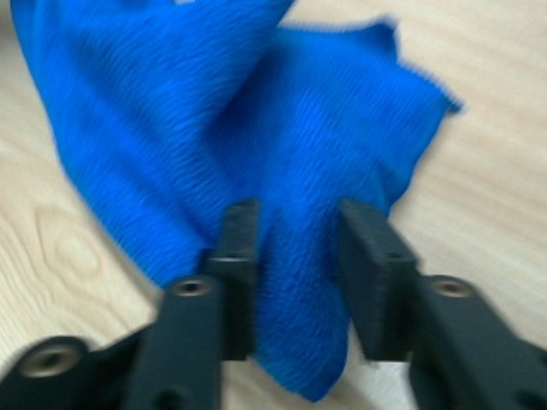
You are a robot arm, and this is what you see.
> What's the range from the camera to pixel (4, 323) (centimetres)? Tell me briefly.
From the lens, pixel (4, 323) is about 13.3 cm away.
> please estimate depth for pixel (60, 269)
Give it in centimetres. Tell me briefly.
Pixel (60, 269) lies at roughly 14.2 cm from the camera.
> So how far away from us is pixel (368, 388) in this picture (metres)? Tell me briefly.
The estimated depth of pixel (368, 388) from the camera is 0.104 m.
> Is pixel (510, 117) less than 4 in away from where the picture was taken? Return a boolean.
false
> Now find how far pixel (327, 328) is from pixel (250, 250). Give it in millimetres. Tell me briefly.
The vector from pixel (250, 250) to pixel (327, 328) has a length of 34 mm.
